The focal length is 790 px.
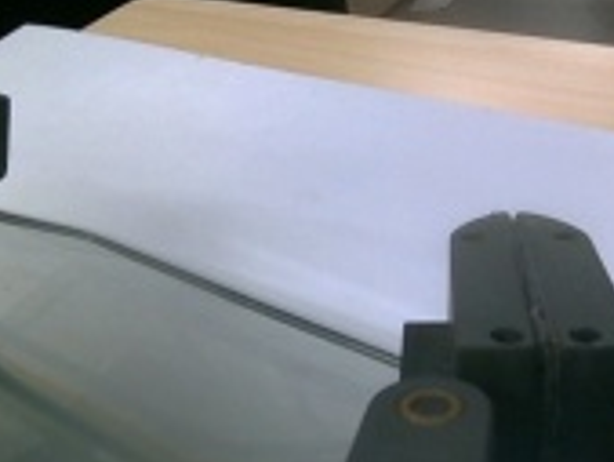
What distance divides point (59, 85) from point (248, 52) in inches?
4.49

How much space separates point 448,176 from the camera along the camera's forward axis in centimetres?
32.4

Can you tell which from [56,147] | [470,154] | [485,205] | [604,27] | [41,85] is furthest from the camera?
[604,27]

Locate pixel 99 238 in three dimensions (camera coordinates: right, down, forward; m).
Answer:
(-0.087, 0.003, 0.362)

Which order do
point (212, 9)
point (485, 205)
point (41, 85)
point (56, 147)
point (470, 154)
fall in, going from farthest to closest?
point (212, 9), point (41, 85), point (56, 147), point (470, 154), point (485, 205)

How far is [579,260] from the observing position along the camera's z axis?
9.0cm

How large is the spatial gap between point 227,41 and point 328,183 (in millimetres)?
230

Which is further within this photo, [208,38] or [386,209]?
[208,38]

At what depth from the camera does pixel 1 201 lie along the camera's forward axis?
41.7 centimetres

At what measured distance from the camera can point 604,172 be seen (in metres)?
0.30

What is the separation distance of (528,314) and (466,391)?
0.56 inches

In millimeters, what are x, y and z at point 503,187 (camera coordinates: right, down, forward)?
(79, -18, 309)

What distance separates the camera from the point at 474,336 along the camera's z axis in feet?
0.25

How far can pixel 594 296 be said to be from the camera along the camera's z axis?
3.18 inches

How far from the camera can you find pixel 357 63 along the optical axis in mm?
469

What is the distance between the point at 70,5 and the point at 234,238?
0.80m

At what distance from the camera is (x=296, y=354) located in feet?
0.88

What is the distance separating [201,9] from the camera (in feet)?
1.97

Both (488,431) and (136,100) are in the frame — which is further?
(136,100)

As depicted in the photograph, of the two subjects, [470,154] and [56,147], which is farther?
[56,147]

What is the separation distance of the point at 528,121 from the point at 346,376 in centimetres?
15.2

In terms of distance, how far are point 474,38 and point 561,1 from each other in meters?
1.34

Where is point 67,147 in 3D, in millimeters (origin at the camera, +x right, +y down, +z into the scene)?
(-122, -44, 441)
